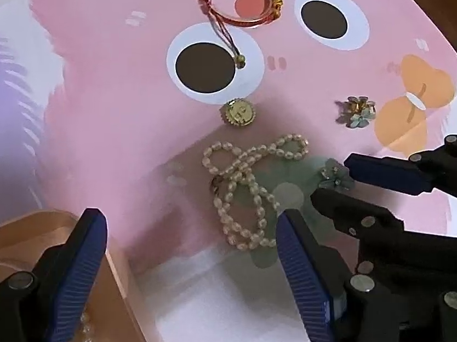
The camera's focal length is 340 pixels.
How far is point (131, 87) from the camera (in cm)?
22.8
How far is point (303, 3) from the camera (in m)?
0.259
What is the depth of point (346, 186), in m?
0.202
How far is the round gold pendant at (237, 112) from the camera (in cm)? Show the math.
True size ≈ 2.2 cm
Opposite edges: (221, 117), (254, 109)
Size in pixels = √((254 - 221)² + (117 - 109)²) = 34 px
Depth = focal length · true size / size in pixels = 340 · 2.2 / 34 = 22.0 cm
